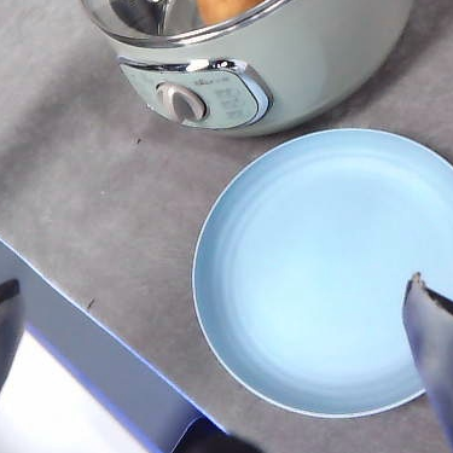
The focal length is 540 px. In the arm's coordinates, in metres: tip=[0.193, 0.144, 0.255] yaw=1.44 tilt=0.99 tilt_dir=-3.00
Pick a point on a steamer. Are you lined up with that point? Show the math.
Steamer: at (302, 46)
Where the gripper would land if lowered straight down: (368, 441)
Offset right in the picture ≈ 0.005 m (as if seen from straight overhead; perspective puts the point's pixel left of the landing spot)
Offset up in the picture ≈ 0.223 m
Picture right, in the arm's axes = (cos(yaw), sin(yaw)) = (cos(1.44), sin(1.44)) = (0.130, 0.991)
Picture up, in the arm's axes = (-sin(yaw), cos(yaw)) = (-0.991, 0.130)
Move = offset right × picture right + offset up × picture up = 0.005 × (0.130, 0.991) + 0.223 × (-0.991, 0.130) = (-0.220, 0.034) m
Target = tip + move = (0.193, 0.144) + (-0.220, 0.034) = (-0.027, 0.178) m
Distance to move = √((-0.220)² + 0.034²) = 0.223 m
Lined up (within 0.02 m)? 0.223 ≥ 0.02, so no
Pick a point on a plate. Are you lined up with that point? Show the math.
Plate: at (338, 262)
Where the gripper would land if lowered straight down: (368, 441)
Offset right in the picture ≈ -0.003 m
Offset up in the picture ≈ 0.113 m
Picture right, in the arm's axes = (cos(yaw), sin(yaw)) = (cos(1.44), sin(1.44)) = (0.130, 0.991)
Picture up, in the arm's axes = (-sin(yaw), cos(yaw)) = (-0.991, 0.130)
Move = offset right × picture right + offset up × picture up = -0.003 × (0.130, 0.991) + 0.113 × (-0.991, 0.130) = (-0.112, 0.012) m
Target = tip + move = (0.193, 0.144) + (-0.112, 0.012) = (0.081, 0.156) m
Distance to move = √((-0.112)² + 0.012²) = 0.113 m
Lined up (within 0.02 m)? 0.113 ≥ 0.02, so no
